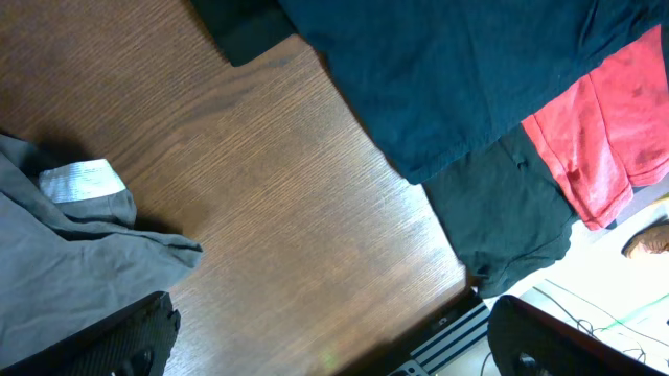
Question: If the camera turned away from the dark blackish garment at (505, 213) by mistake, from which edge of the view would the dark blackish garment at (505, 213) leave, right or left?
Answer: right

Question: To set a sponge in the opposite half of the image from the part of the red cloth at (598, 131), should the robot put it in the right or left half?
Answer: left

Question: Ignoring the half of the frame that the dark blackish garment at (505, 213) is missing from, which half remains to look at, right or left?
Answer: right

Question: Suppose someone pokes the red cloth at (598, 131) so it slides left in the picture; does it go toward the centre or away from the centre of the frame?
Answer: toward the centre

